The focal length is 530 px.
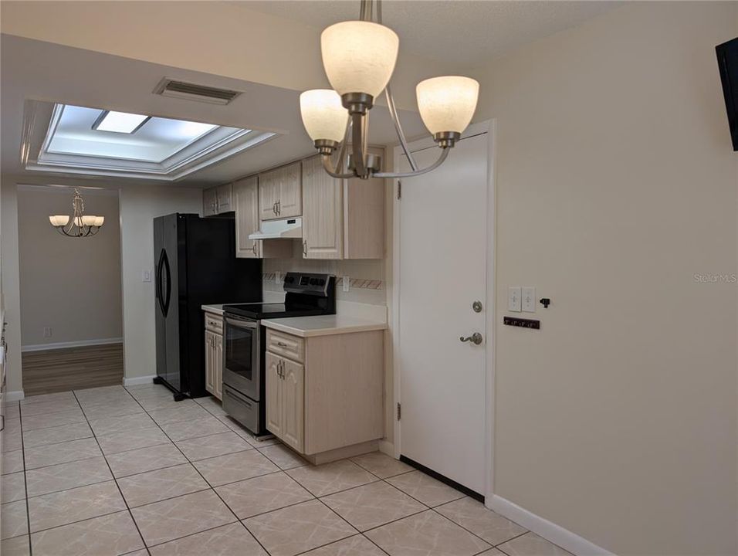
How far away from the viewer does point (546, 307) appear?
2477 mm

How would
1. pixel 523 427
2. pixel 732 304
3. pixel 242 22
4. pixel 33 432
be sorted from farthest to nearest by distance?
pixel 33 432
pixel 523 427
pixel 242 22
pixel 732 304

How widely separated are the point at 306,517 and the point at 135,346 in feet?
11.8

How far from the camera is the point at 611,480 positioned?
7.29 ft

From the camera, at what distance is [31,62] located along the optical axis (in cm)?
200

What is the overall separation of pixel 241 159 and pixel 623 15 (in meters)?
2.75

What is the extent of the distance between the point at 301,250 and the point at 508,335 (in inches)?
94.0

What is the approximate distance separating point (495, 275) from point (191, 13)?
71.7 inches

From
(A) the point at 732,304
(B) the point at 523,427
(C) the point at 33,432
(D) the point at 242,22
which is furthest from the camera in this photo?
(C) the point at 33,432

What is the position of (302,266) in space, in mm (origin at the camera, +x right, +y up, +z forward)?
(-585, 105, 4629)

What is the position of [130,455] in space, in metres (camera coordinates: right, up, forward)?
(-1.60, -1.19, 3.53)

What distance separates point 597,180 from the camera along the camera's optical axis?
7.37ft

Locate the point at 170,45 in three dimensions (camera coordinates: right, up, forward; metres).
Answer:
(-0.77, 0.90, 2.05)

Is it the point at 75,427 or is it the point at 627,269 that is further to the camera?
the point at 75,427

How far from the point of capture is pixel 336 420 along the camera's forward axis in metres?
3.38

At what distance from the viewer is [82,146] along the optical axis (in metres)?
4.67

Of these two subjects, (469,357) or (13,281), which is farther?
(13,281)

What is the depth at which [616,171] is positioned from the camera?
2.17 metres

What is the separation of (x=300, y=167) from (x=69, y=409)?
9.69ft

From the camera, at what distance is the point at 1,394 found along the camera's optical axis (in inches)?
115

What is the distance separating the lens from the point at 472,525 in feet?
8.63

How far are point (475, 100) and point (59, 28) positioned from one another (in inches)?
59.1

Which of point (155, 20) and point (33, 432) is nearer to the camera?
point (155, 20)
